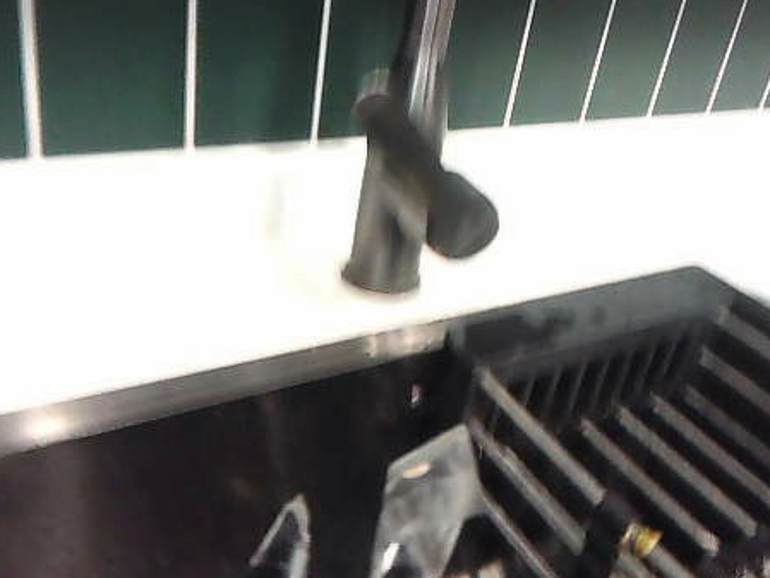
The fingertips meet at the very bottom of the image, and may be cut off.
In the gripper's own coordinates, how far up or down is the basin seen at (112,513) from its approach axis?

It's 7.2 inches down.

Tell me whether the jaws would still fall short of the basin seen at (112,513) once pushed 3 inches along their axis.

yes

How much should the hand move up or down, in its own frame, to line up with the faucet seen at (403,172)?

Go 2.4 inches down.

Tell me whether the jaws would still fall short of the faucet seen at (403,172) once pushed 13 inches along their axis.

no

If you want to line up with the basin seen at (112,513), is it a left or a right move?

Left, that's it.

